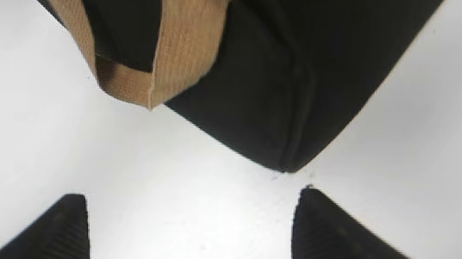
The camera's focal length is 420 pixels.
- finger alignment to the bag at <323, 58>: 9.0 centimeters to the right / 0.5 centimeters up
